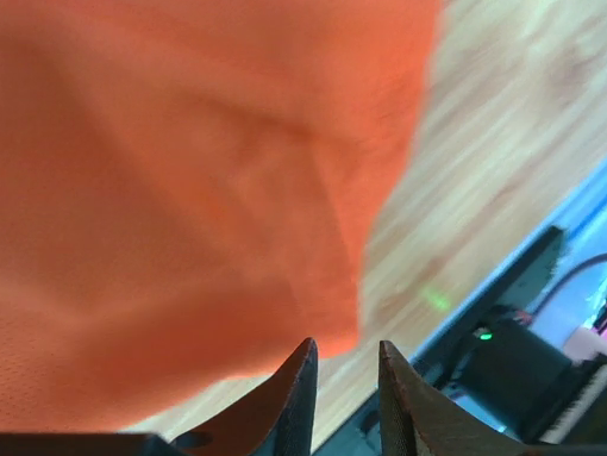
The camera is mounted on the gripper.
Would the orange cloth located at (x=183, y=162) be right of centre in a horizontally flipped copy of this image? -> Yes.
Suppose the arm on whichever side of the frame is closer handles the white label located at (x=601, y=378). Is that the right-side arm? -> Yes.
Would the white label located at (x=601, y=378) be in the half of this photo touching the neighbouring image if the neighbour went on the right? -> Yes.
